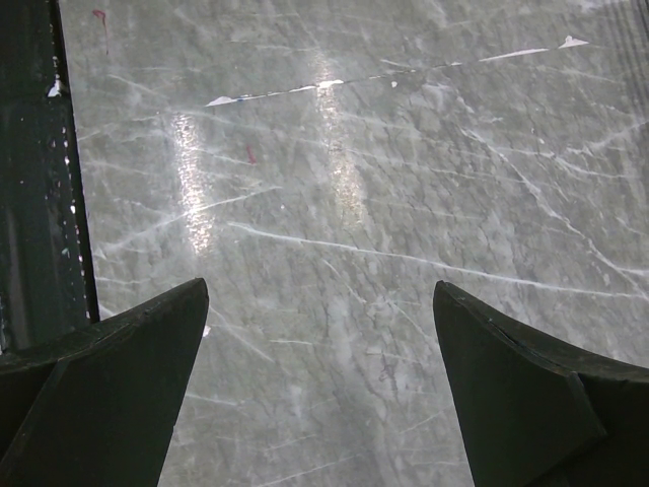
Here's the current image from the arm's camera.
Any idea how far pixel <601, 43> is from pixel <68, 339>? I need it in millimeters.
431

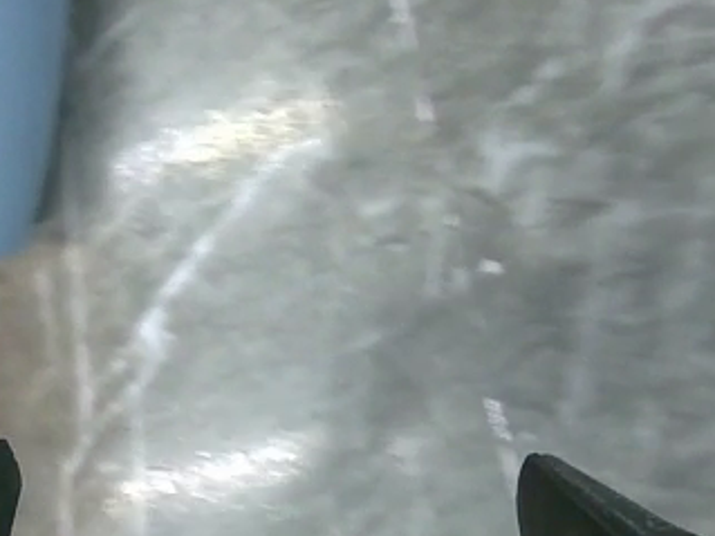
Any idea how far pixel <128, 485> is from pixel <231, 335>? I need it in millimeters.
72

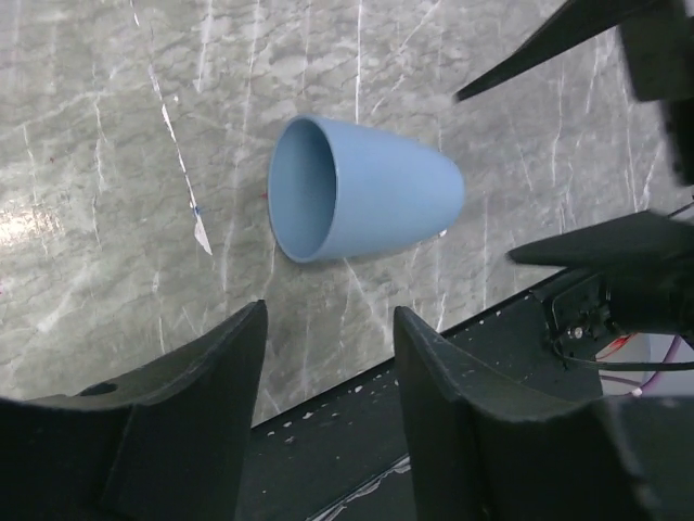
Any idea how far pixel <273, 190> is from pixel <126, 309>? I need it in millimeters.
106

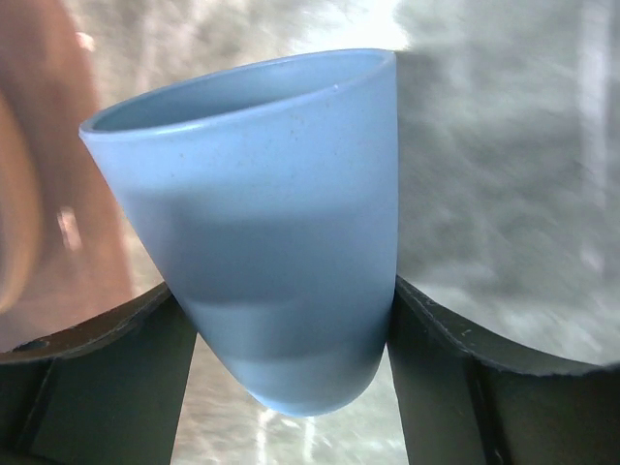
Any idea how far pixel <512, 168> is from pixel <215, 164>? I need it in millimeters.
107

